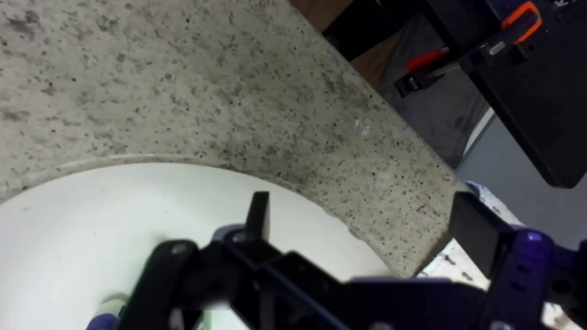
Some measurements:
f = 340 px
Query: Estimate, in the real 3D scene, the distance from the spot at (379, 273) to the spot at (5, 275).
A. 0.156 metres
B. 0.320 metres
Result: B
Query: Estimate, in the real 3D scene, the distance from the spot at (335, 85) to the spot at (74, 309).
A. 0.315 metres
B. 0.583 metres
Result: A
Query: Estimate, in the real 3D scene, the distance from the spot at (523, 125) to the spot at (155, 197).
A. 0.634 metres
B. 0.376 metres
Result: B
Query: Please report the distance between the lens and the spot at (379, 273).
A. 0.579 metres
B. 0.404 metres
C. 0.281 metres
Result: C
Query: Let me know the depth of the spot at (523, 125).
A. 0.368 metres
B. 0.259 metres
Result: A
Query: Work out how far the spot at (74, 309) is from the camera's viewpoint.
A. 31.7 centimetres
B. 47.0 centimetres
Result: A
